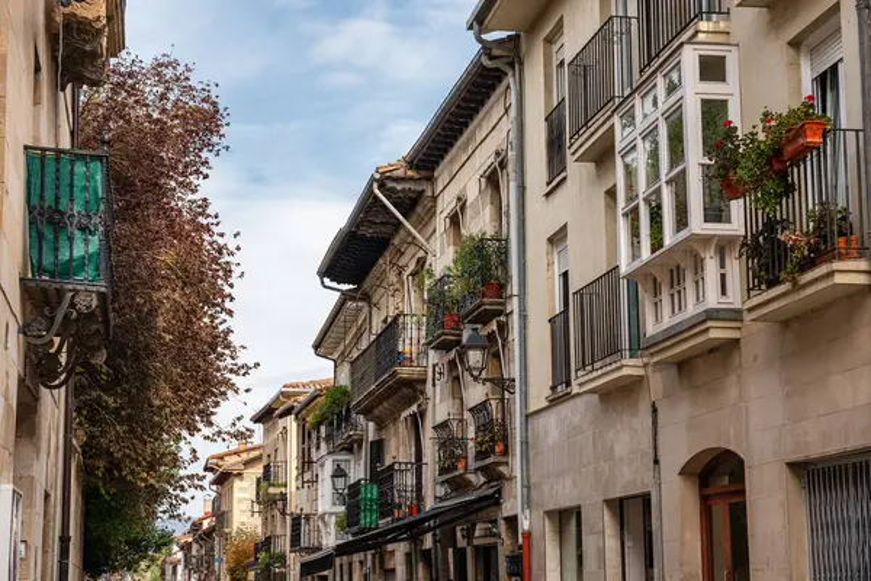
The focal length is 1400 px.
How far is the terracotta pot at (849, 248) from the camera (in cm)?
982.0
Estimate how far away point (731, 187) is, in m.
11.164
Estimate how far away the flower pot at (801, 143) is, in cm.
1003.1
